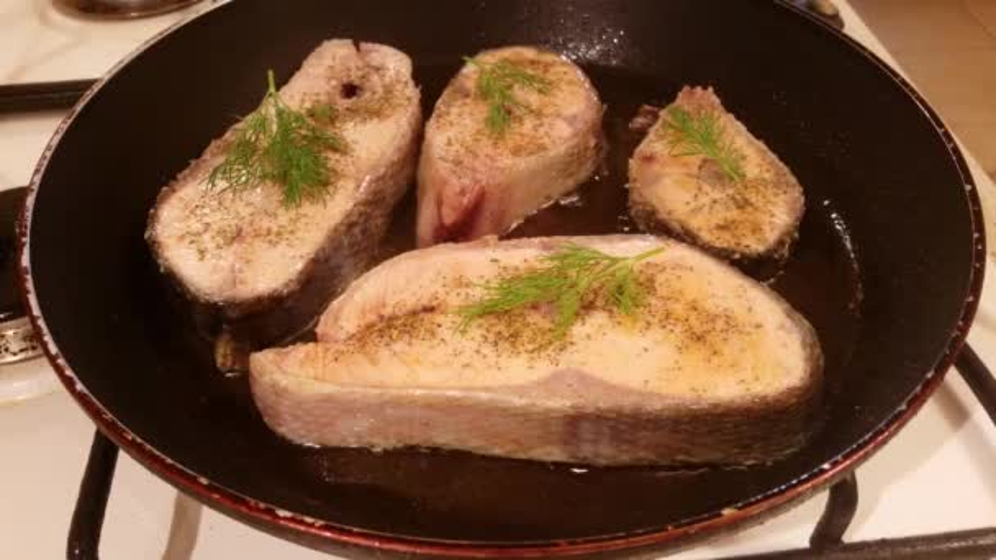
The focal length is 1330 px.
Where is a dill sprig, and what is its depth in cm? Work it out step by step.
Position in the image: (565, 285)
Opposite edges: (457, 310), (662, 249)
Size in pixels = √((662 - 457)² + (310 - 249)²) = 214 px
Physical size ≈ 6.0 cm
Distance from the camera = focal length · physical size / size in pixels = 1330 · 6.0 / 214 = 37.3 cm
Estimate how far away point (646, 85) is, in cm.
47.3
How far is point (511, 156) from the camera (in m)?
0.424
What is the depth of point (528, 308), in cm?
37.3
